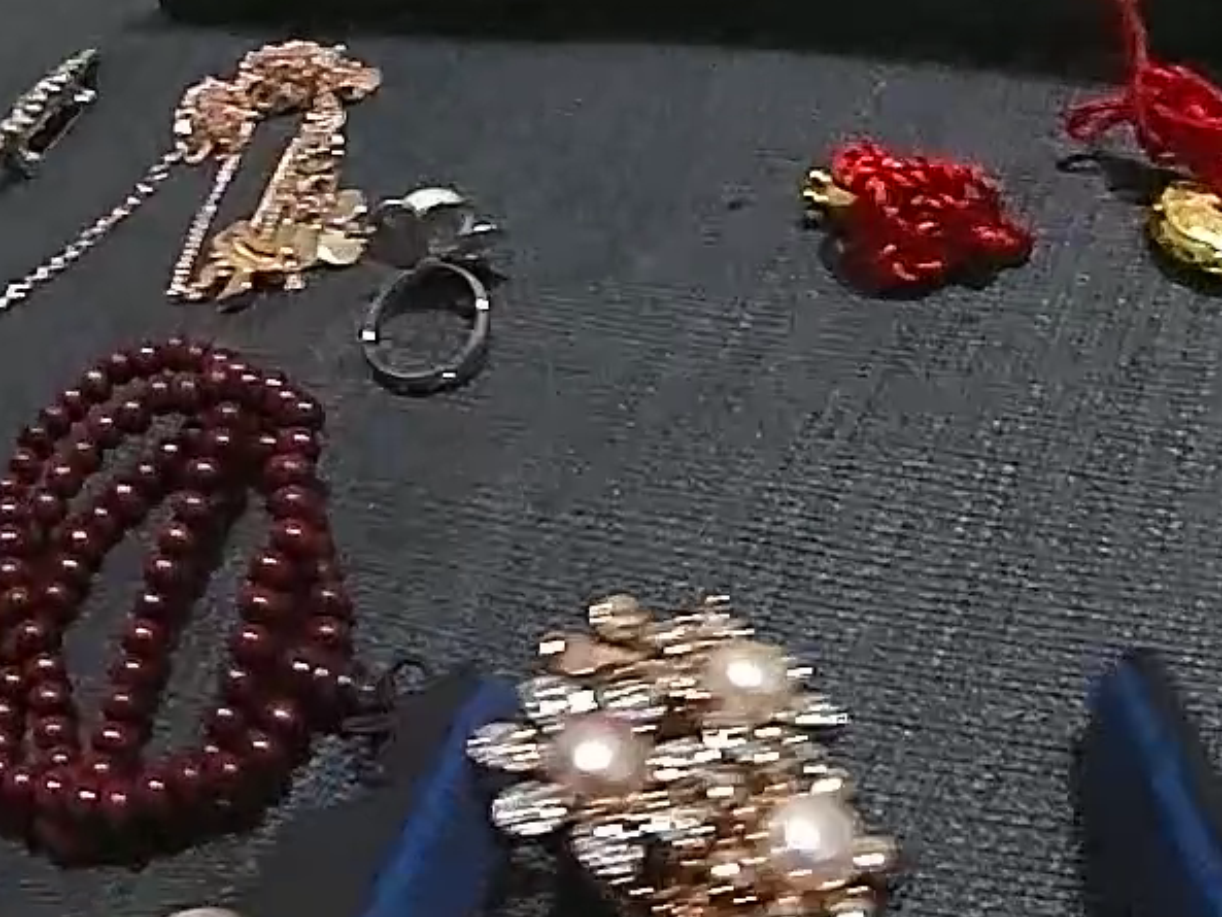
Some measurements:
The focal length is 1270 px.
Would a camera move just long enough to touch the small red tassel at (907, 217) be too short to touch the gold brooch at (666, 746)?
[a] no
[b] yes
a
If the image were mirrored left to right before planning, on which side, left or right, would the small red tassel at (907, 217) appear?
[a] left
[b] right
a
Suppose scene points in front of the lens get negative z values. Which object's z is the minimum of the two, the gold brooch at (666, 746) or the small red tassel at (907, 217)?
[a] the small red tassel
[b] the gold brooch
a
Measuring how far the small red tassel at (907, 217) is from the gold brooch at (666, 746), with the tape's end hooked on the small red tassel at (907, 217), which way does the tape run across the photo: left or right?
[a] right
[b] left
b
